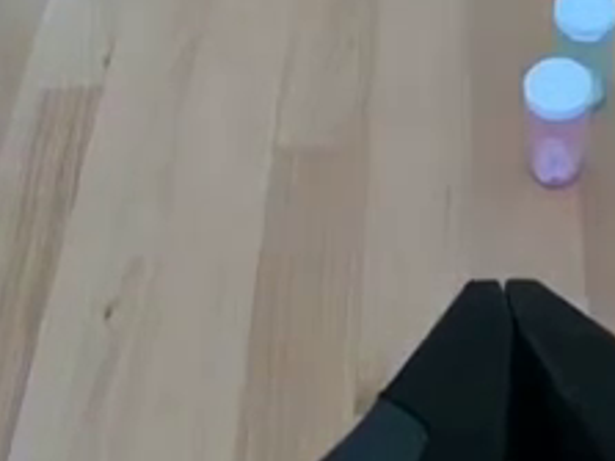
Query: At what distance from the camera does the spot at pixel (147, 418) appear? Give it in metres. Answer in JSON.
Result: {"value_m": 0.379}
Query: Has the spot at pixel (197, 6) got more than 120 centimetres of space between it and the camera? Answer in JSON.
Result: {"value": false}
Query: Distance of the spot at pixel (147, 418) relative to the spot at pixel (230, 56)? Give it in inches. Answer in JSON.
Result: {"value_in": 7.4}
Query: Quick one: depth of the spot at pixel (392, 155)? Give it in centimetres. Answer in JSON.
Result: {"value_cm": 41.3}
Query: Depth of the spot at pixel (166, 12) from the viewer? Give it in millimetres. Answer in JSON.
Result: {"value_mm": 491}
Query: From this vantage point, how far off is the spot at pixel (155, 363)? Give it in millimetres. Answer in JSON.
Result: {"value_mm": 390}
